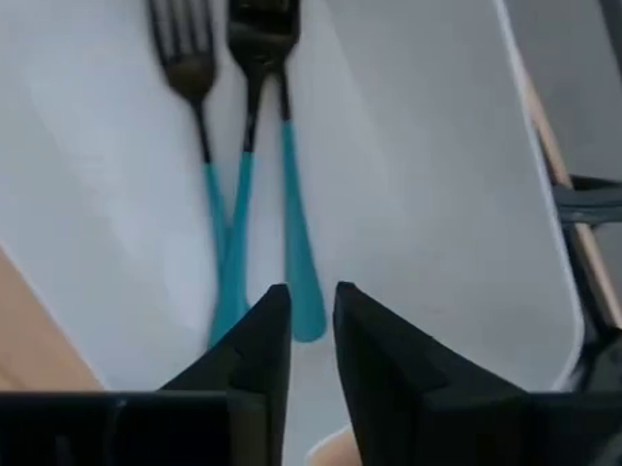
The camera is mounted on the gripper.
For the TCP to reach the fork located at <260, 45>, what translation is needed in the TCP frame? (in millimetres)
Left 16 millimeters, up 61 millimeters, forward 78 millimeters.
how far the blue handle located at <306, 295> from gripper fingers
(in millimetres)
Roughly 85 millimeters.
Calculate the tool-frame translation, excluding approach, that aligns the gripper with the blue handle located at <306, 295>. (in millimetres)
Right 4 millimeters, down 42 millimeters.
